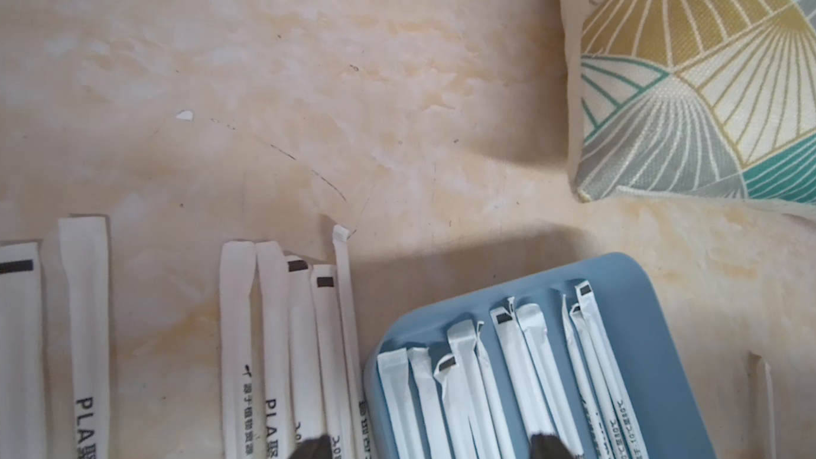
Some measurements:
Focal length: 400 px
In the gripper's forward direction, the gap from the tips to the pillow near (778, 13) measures 16 centimetres.
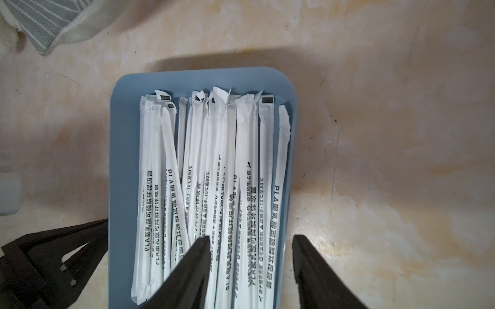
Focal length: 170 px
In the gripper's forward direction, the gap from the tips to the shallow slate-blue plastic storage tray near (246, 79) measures 10 centimetres.
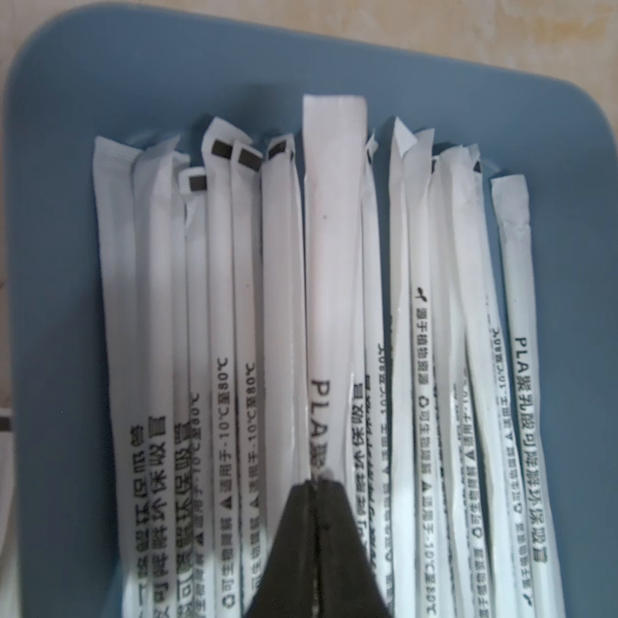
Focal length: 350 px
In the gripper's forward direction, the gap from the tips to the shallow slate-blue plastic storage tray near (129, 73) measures 5 centimetres.
